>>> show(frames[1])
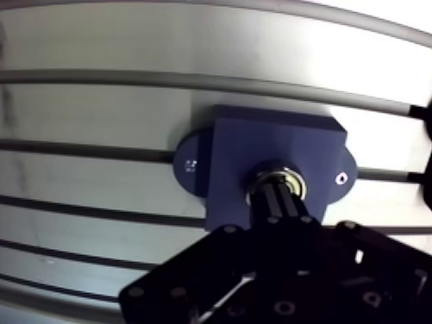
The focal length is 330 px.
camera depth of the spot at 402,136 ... 0.201 m
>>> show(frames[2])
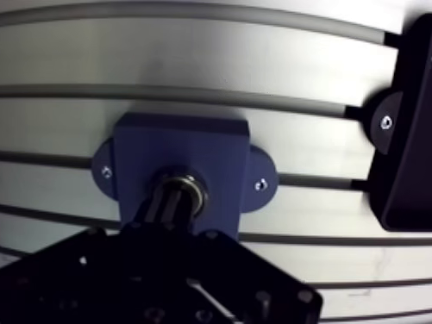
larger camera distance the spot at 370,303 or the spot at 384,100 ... the spot at 370,303
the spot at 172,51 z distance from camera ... 0.179 m
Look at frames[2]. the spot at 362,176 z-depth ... 0.207 m
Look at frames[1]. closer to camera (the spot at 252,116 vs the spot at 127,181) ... the spot at 252,116
